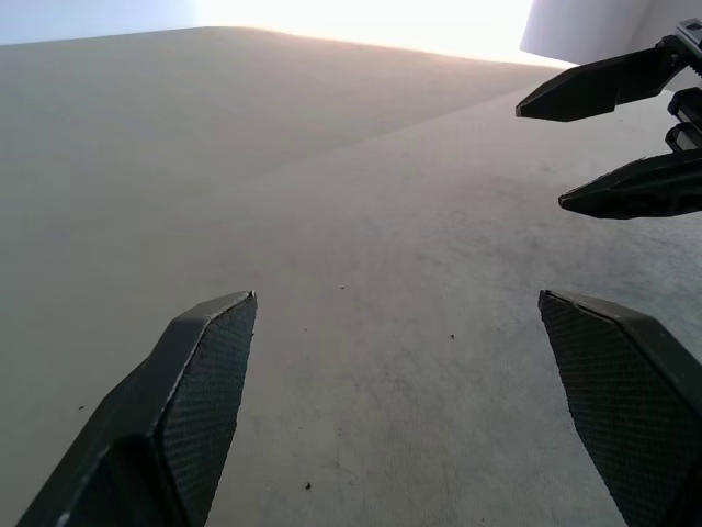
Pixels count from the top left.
How much distance separates the camera from the spot at (681, 396)? A rough figure will do. 6 centimeters from the camera.
Which of these two is further from the camera: the spot at (483, 346), the spot at (326, 424)? The spot at (483, 346) lies farther out.
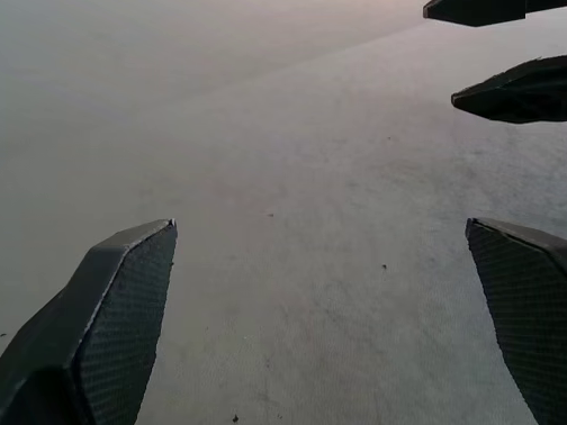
How much distance separates the camera from the spot at (204, 215)? A rough figure will do. 20 centimeters from the camera.
Which of these two is further from the camera: the spot at (100, 214), the spot at (428, 180)? The spot at (428, 180) lies farther out.
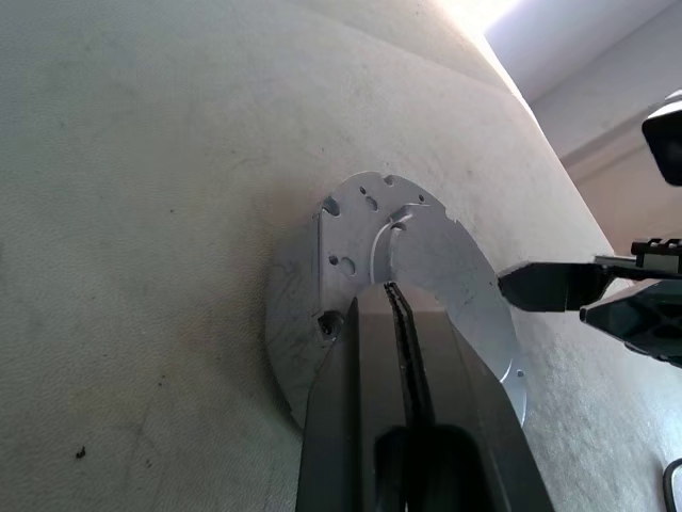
How much distance separates the camera from the spot at (118, 115)? A rough figure will do. 12 centimeters from the camera.
Which of these two is further from the camera: the spot at (347, 256), the spot at (422, 182)? The spot at (422, 182) lies farther out.
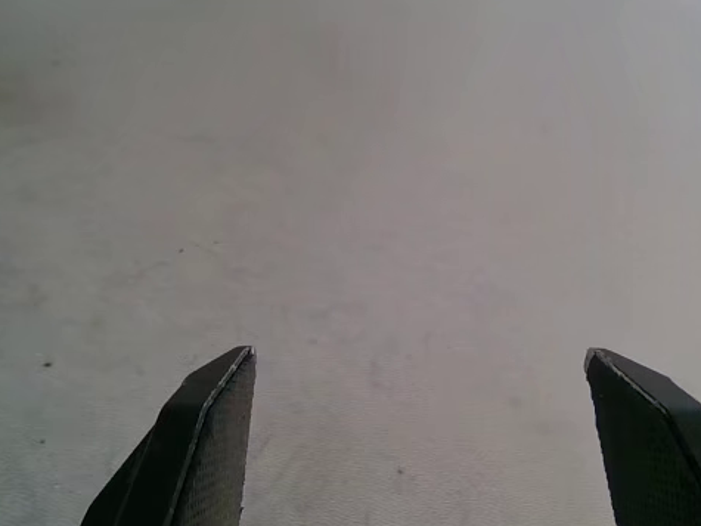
How much distance separates the camera from the spot at (563, 206)? A rough figure will do. 26 centimeters from the camera.
Which of these two is further from the camera: the spot at (12, 203), the spot at (239, 170)? The spot at (239, 170) lies farther out.
